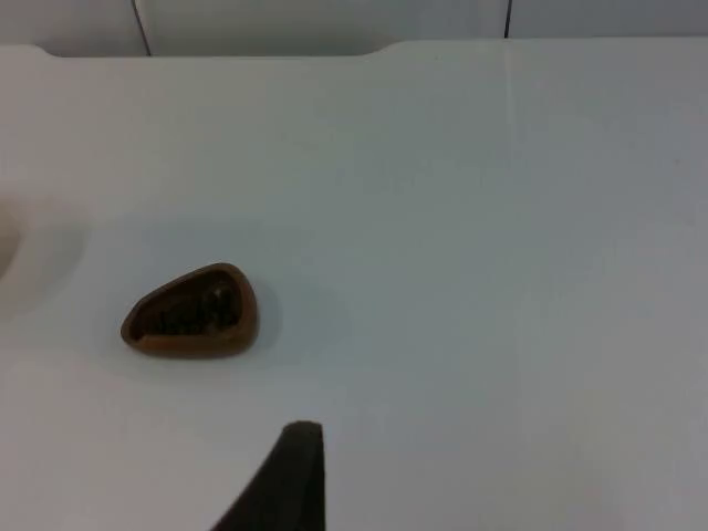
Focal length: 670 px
As for the point at (107, 513) and the point at (627, 101), the farther away is the point at (627, 101).
From the viewpoint, the point at (148, 91) is farther than the point at (698, 220) by approximately 16.3 centimetres.
The camera's distance to the cup @ (190, 313) comes out to 48.3 centimetres.
